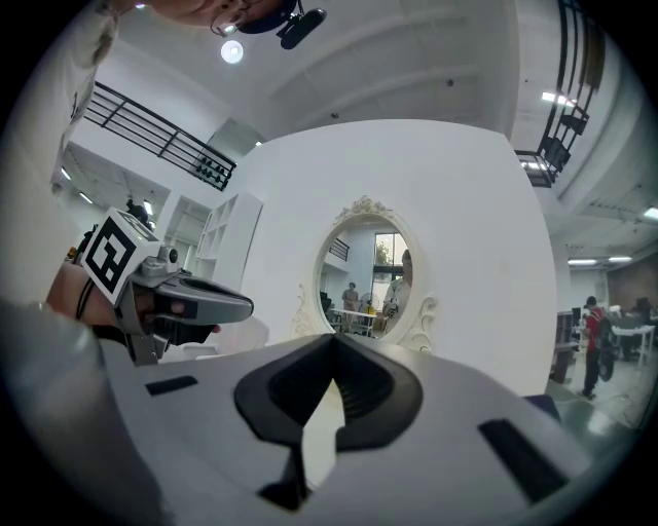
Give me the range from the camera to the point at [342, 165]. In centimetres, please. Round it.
It's 91 cm away.
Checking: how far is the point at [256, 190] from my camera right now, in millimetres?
It's roughly 1610 mm from the lens.
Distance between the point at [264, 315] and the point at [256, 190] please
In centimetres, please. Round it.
Approximately 142 cm.
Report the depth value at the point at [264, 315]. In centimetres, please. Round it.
It's about 90 cm away.
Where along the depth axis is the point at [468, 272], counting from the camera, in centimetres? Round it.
I'd say 43 cm.
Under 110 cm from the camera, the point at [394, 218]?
yes
